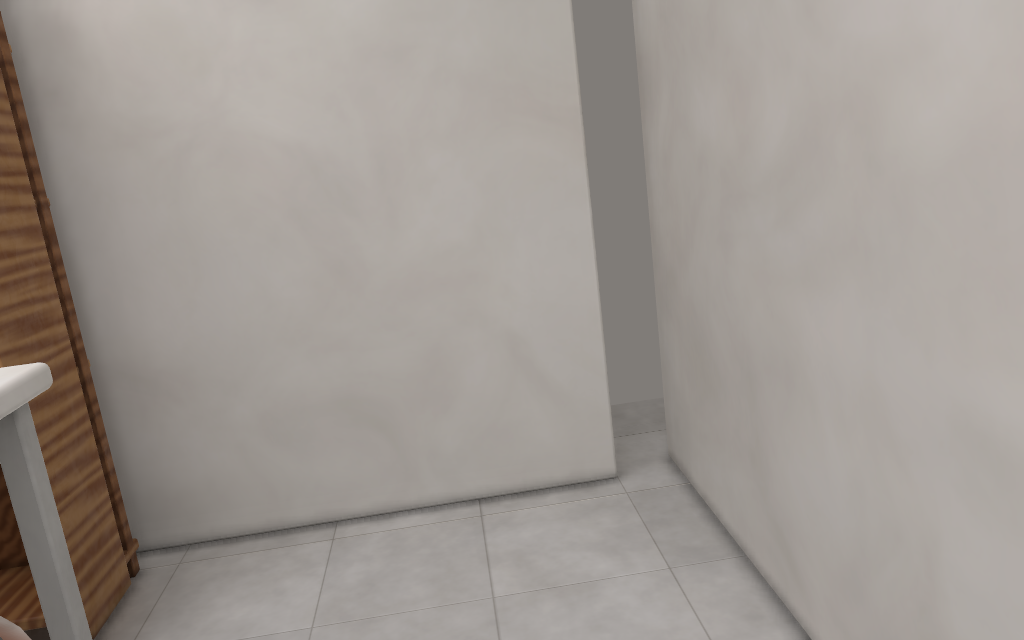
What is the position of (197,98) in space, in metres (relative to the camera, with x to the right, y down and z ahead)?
(-0.766, -0.539, 1.947)

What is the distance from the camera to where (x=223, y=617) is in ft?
5.977

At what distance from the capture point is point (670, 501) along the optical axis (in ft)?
6.917

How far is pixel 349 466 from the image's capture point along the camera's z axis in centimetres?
218.9

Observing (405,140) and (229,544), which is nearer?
(405,140)

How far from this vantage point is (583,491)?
7.307 ft

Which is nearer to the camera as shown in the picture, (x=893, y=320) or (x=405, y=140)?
(x=893, y=320)

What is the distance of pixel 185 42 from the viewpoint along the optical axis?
1.917m

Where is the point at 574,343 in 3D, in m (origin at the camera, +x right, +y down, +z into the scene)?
(0.170, 0.064, 2.179)

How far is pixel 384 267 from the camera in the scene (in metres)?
2.082

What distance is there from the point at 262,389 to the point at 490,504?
692 millimetres

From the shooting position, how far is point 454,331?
2138mm

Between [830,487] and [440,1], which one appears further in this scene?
[440,1]

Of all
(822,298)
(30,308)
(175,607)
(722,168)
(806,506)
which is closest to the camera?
(822,298)

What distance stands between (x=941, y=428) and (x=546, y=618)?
3.135 ft

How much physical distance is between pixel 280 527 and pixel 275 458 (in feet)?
0.665

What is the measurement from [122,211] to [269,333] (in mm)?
464

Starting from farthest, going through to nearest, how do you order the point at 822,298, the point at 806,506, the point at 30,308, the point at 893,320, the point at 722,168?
the point at 30,308 → the point at 722,168 → the point at 806,506 → the point at 822,298 → the point at 893,320

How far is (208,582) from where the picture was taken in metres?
1.985

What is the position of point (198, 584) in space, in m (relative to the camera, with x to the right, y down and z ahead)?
(-0.777, 0.655, 1.981)

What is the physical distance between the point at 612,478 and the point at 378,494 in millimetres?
661

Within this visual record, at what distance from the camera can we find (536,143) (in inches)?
80.85

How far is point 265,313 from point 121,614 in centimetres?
78.9
